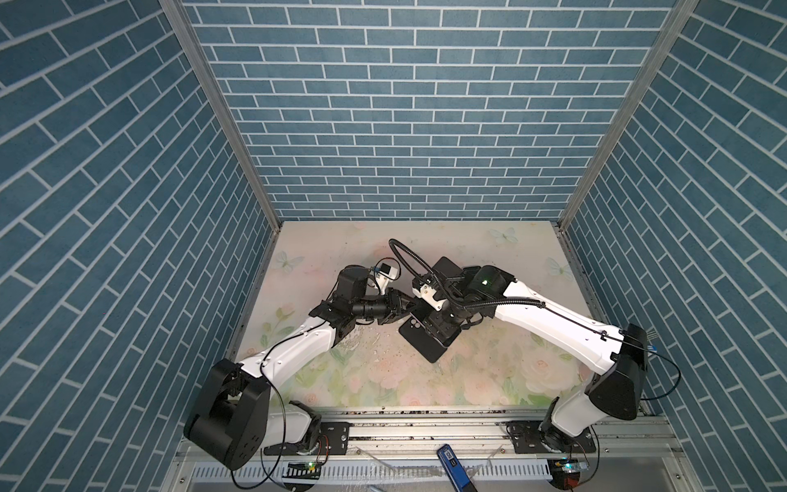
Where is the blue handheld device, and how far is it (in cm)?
(459, 479), 69.3 cm
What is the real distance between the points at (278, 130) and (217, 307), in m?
0.575
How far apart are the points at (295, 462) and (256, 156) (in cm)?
92.4
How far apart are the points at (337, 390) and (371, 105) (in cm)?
82.6
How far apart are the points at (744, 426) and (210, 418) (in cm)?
97.1
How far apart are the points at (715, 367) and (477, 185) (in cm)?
80.2
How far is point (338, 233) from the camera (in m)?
1.218
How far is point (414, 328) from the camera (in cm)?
94.7
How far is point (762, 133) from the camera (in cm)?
56.5
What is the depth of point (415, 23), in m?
0.745
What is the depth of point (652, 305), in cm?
82.0
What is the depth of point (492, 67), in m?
0.825
